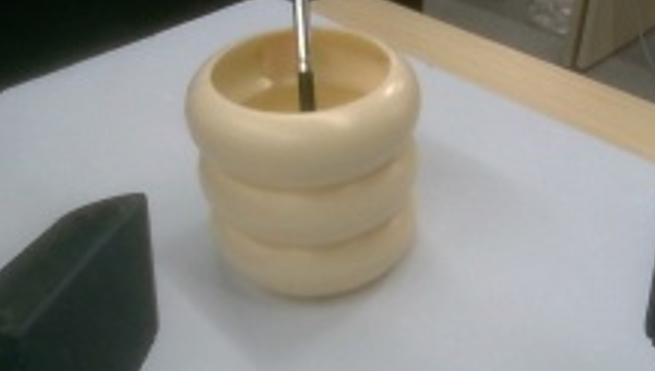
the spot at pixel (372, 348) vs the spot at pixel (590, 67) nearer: The spot at pixel (372, 348)
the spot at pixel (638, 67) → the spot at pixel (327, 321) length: 184.3 cm
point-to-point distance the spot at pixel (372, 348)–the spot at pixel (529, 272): 8.9 cm
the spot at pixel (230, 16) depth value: 56.7 cm
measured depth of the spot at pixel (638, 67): 185.9 cm
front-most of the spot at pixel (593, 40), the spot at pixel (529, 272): The spot at pixel (529, 272)
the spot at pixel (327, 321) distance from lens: 29.8 cm
